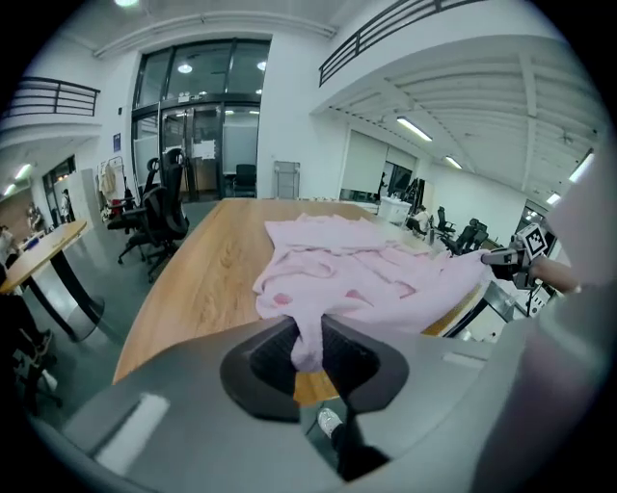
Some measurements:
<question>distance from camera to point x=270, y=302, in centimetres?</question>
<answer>25.2 centimetres</answer>
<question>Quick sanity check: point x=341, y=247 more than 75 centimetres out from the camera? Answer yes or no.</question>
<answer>no</answer>
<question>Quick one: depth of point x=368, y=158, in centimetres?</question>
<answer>405.1 centimetres</answer>
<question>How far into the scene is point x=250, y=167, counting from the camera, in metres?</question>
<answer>3.293 metres</answer>
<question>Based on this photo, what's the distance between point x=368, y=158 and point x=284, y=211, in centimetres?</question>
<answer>467.9 centimetres</answer>
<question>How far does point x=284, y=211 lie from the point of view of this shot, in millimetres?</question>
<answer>751 millimetres</answer>
